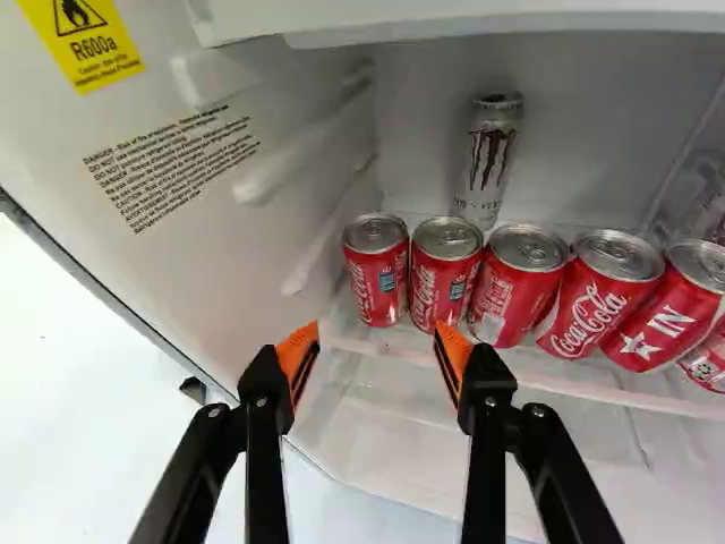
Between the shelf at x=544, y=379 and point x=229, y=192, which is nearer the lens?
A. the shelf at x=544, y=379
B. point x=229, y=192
B.
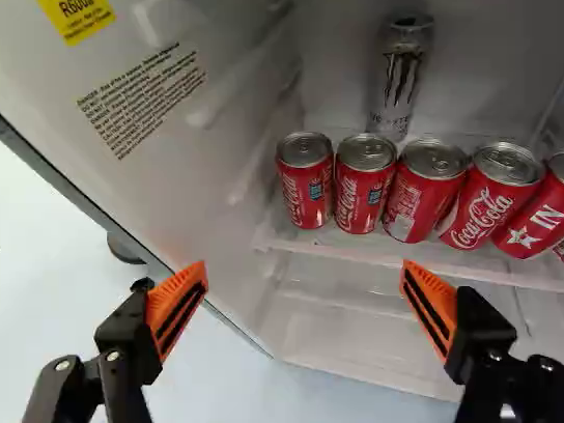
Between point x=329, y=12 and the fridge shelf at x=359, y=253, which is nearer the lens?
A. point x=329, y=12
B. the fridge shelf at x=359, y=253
B.
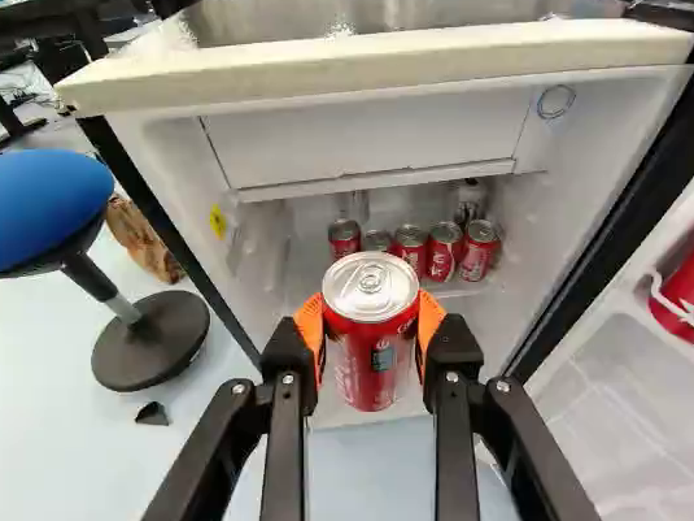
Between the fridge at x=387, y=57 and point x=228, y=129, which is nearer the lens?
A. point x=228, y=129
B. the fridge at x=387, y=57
B.
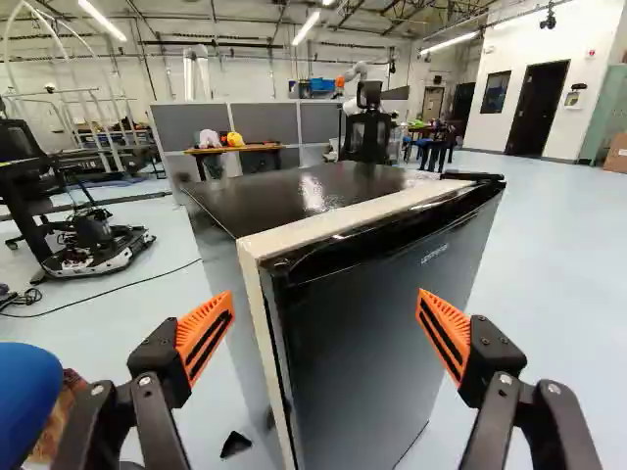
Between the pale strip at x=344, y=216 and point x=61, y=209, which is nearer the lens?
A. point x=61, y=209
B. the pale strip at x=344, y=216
B.
